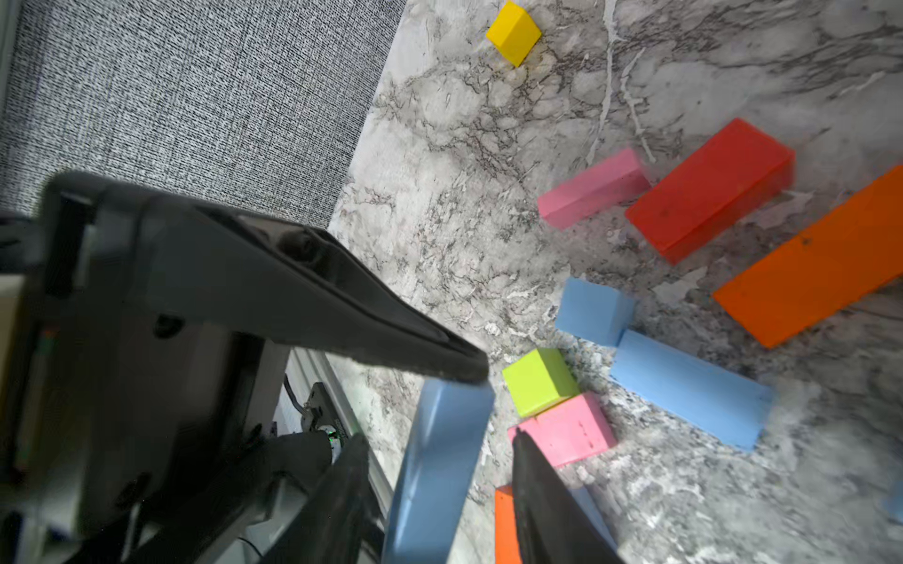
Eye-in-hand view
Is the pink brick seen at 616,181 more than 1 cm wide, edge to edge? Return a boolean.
True

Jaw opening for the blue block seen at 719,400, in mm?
Roughly 28 mm.

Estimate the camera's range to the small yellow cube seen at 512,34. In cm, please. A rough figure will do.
Roughly 28 cm.

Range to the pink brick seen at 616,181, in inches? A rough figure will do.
Roughly 7 in.

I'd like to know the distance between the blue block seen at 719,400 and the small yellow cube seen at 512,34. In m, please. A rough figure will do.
Roughly 0.29 m.

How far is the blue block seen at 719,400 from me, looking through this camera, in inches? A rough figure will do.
Roughly 6 in.

